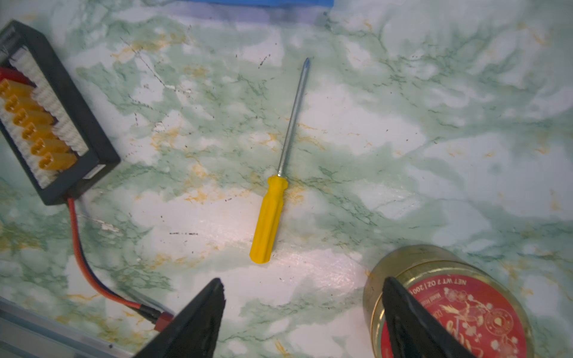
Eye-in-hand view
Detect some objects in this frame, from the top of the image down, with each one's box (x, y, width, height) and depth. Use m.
yellow screwdriver: [250, 58, 60, 206], 0.163 m
round red gold tin: [363, 245, 171, 113], 0.128 m

